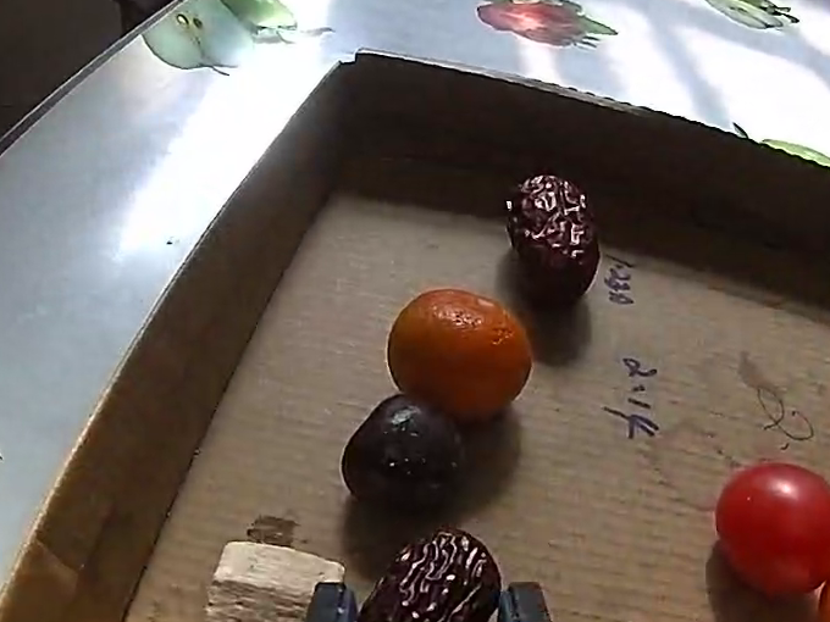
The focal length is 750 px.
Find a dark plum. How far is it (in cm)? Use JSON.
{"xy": [403, 450], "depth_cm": 15.6}
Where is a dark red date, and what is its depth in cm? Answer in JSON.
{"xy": [430, 609], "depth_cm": 11.5}
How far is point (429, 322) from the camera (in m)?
0.17
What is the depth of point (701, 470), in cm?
18.4
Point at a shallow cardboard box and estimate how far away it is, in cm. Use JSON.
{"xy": [238, 234], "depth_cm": 18.4}
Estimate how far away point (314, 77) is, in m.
0.29
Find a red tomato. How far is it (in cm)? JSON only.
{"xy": [781, 527], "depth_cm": 14.8}
